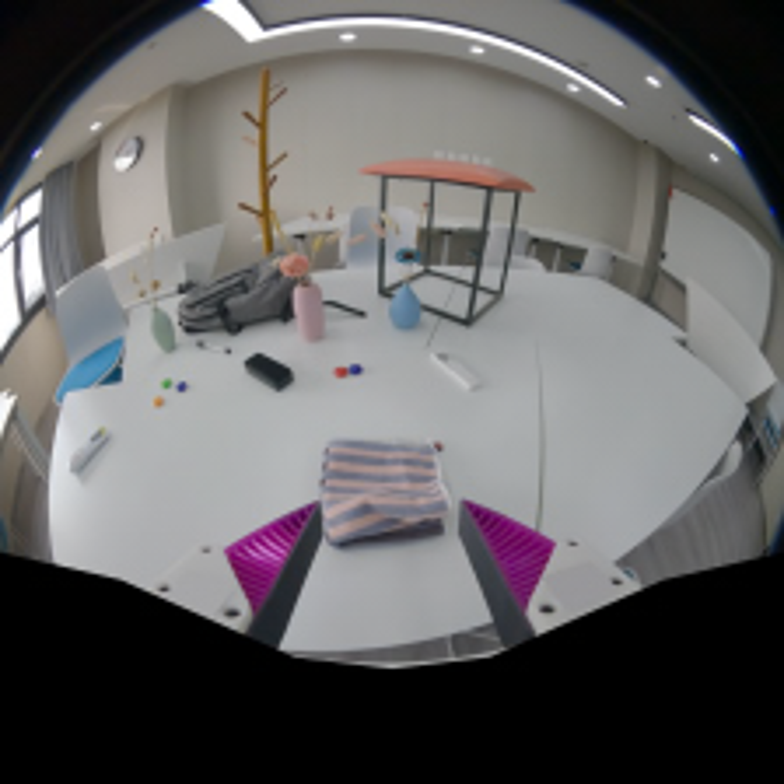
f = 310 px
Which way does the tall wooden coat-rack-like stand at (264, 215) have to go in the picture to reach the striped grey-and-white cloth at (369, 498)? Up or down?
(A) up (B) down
B
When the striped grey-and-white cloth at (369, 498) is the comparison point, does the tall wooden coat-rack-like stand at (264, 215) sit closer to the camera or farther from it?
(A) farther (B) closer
A
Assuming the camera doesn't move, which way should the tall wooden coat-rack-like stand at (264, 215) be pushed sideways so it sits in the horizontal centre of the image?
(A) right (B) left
A
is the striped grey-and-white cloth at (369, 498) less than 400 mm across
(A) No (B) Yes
B
